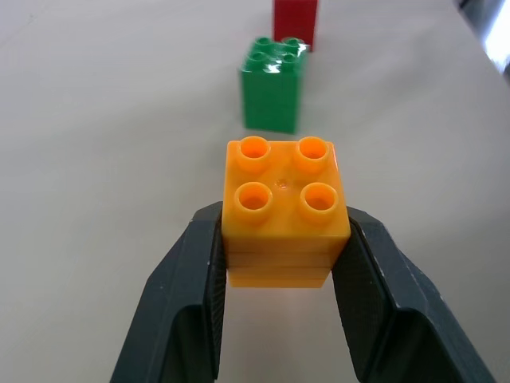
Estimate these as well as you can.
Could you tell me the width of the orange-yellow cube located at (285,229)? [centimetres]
Roughly 3.2 centimetres.
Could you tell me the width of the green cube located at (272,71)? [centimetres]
Roughly 3.2 centimetres.
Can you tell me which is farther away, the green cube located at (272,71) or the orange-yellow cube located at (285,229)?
It would be the green cube.
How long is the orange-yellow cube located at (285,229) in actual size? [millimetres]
It's 45 millimetres long.
